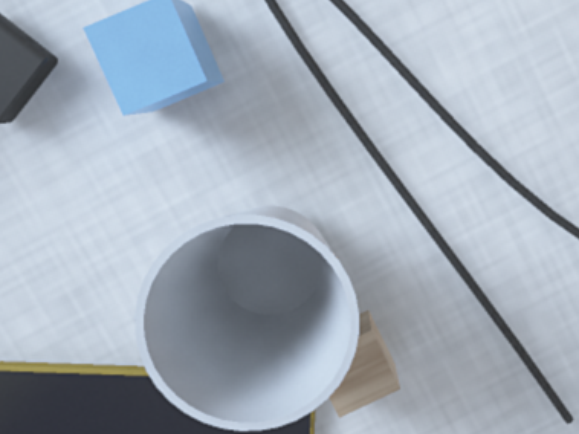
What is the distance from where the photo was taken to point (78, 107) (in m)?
0.339

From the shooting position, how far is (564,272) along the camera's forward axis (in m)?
0.338

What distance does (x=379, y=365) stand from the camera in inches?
12.61

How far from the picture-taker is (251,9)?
32.6cm

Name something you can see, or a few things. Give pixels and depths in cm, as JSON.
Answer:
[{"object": "cup", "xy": [248, 320], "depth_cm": 33.8}, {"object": "block", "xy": [365, 372], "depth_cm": 32.1}]

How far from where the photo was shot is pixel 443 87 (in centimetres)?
32.6

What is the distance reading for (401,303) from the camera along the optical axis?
13.60 inches

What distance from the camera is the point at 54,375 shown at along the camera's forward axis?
1.158 feet

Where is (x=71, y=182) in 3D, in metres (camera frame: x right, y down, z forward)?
(-0.099, -0.016, 0.345)

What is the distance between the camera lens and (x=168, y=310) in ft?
0.928
